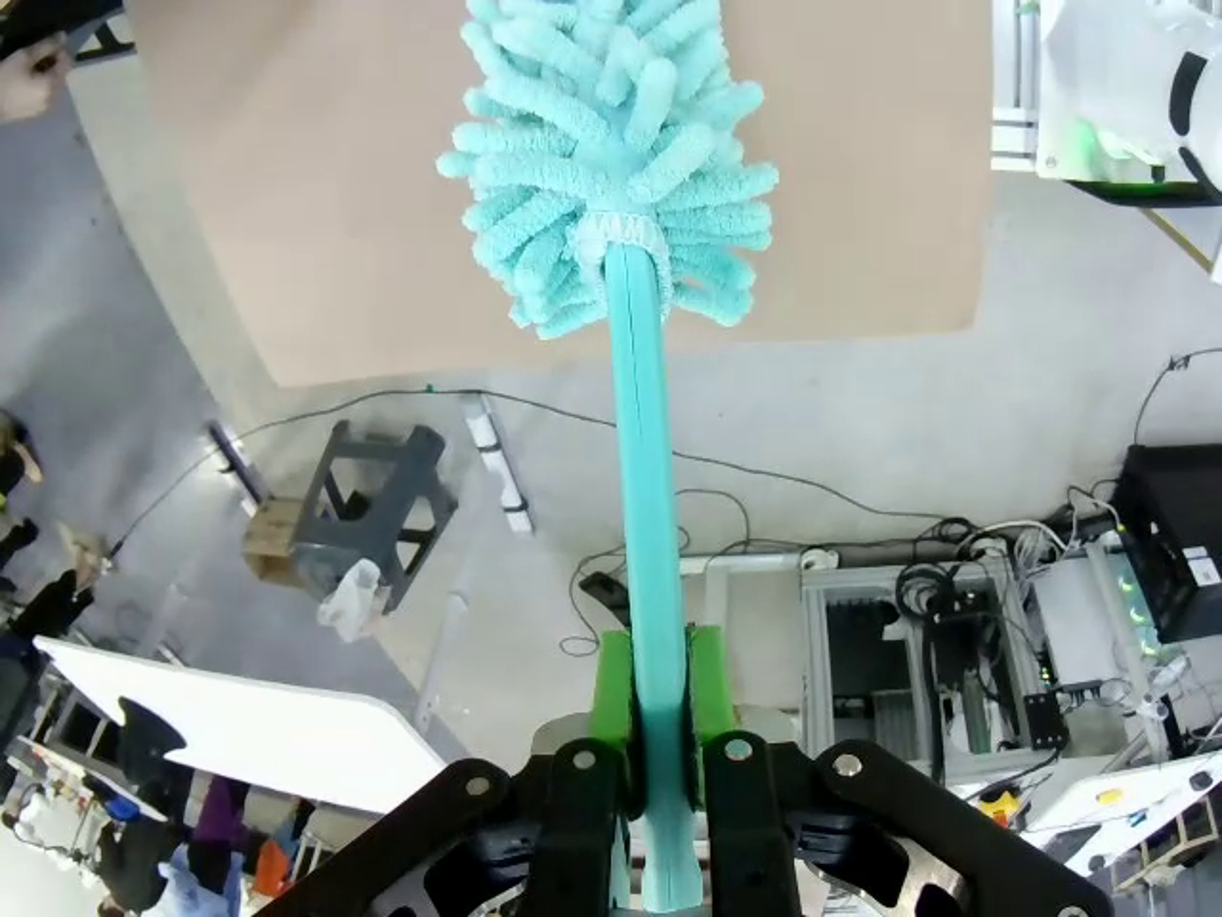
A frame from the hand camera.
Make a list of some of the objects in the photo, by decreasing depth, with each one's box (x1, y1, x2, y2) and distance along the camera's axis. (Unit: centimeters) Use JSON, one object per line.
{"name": "black cable", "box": [918, 516, 980, 544], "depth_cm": 185.6}
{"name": "black cable", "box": [895, 564, 955, 785], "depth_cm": 178.7}
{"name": "gray plastic stool", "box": [290, 420, 456, 613], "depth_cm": 165.4}
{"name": "clear plastic bag", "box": [317, 560, 380, 642], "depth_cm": 156.8}
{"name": "black computer case", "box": [1111, 445, 1222, 642], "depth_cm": 142.3}
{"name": "white board", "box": [1023, 753, 1222, 875], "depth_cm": 127.8}
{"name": "white board", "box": [36, 638, 443, 814], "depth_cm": 95.2}

